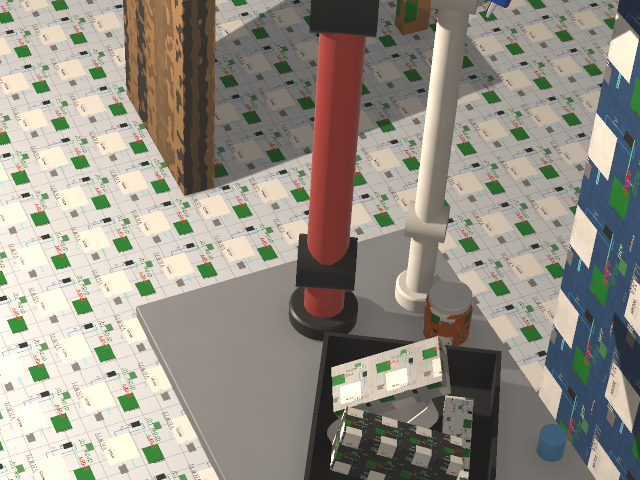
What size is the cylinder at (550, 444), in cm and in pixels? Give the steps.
True size ≈ 6.1 cm
Endpoints: (547, 460), (556, 424)
Size in pixels = √((556 - 547)² + (460 - 424)²) = 37 px
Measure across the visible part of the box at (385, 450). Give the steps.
True size ≈ 20.0 cm
Endpoints: (335, 437), (459, 471)
Size in pixels = √((459 - 335)² + (471 - 437)²) = 129 px
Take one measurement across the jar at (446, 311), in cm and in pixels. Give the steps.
True size ≈ 7.9 cm
Endpoints: (425, 308), (471, 315)
Size in pixels = √((471 - 425)² + (315 - 308)²) = 47 px
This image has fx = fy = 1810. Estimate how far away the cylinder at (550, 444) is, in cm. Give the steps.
Distance from the camera = focal length · true size / size in pixels = 1810 · 6.1 / 37 = 298.4 cm
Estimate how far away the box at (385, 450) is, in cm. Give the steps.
Distance from the camera = focal length · true size / size in pixels = 1810 · 20.0 / 129 = 280.6 cm
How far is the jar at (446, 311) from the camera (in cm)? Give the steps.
Distance from the camera = focal length · true size / size in pixels = 1810 · 7.9 / 47 = 304.2 cm
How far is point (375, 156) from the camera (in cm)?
456.2
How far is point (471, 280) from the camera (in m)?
4.273
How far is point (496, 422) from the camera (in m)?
2.944
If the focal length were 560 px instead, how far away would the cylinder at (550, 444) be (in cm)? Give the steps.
Distance from the camera = focal length · true size / size in pixels = 560 · 6.1 / 37 = 92.3 cm
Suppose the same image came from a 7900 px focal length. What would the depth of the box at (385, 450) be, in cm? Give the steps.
Distance from the camera = focal length · true size / size in pixels = 7900 · 20.0 / 129 = 1224.8 cm
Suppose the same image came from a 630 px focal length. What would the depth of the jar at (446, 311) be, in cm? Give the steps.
Distance from the camera = focal length · true size / size in pixels = 630 · 7.9 / 47 = 105.9 cm
